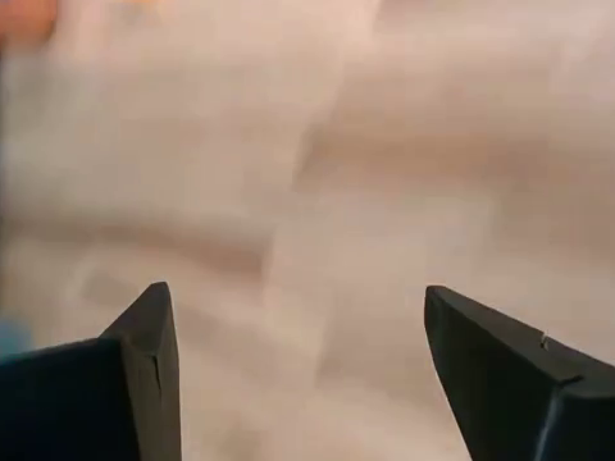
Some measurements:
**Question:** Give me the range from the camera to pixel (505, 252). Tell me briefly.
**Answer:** From the viewpoint of this photo, pixel (505, 252) is 0.202m away.

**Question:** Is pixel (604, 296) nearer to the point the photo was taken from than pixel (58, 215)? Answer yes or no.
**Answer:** Yes

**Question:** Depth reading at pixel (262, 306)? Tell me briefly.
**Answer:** Relative to the camera, pixel (262, 306) sits at a depth of 0.292m.

